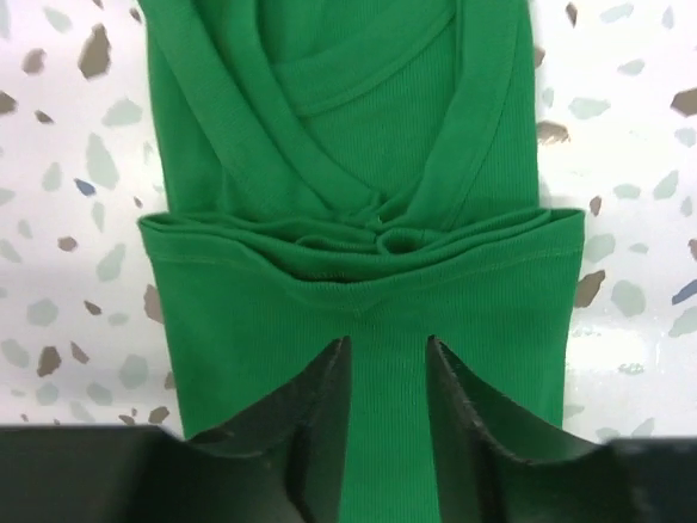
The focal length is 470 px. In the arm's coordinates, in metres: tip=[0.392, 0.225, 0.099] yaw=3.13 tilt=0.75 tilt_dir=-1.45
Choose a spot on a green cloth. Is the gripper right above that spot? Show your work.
Green cloth: at (349, 142)
Going straight down, the gripper lands at: (404, 317)
Gap right in the image ≈ -0.027 m
Gap up in the image ≈ 0.078 m
Image right, in the arm's axes = (cos(yaw), sin(yaw)) = (cos(3.13), sin(3.13)) = (-1.000, 0.012)
Image up, in the arm's axes = (-sin(yaw), cos(yaw)) = (-0.012, -1.000)
Move = gap right · image right + gap up · image up = -0.027 · (-1.000, 0.012) + 0.078 · (-0.012, -1.000) = (0.026, -0.078) m
New position = tip + move = (0.392, 0.225) + (0.026, -0.078) = (0.418, 0.147) m
Length of the move = √(0.026² + (-0.078)²) = 0.082 m
Lined up (within 0.02 m)? 0.082 ≥ 0.02, so no
